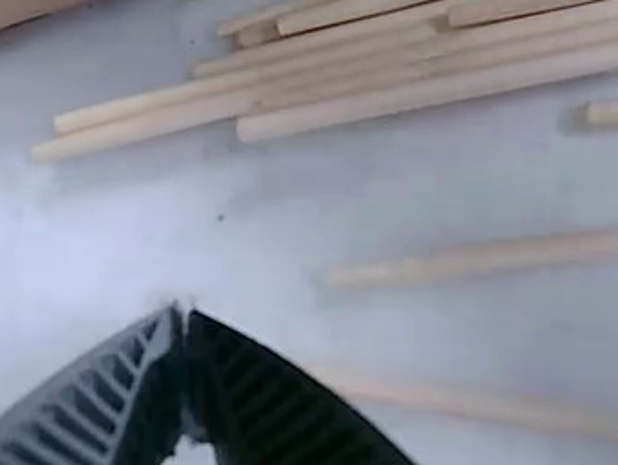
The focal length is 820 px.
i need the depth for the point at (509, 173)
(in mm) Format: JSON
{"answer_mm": 163}

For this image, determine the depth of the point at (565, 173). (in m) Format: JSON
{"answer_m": 0.161}

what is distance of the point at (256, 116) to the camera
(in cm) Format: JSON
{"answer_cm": 17.3}

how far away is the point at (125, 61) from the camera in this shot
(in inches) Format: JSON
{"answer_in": 7.4}

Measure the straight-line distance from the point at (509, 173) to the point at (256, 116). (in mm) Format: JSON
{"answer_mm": 52}

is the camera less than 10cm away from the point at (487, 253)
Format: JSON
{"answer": false}

